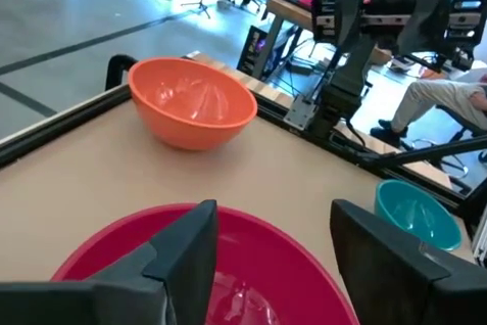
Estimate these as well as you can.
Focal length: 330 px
(1) Determine the physical width of the orange bowl located at (196, 105). (Unit: centimeters) Just the number.
Solution: 21.1
(2) Tell me the distance between the camera and the pink bowl located at (278, 298). (Unit: centimeters) Just the number.
Solution: 35.7
(3) Between the pink bowl located at (278, 298) and the blue bowl located at (405, 205), how far is it? (Unit: centimeters) Just the number.
Solution: 39.0
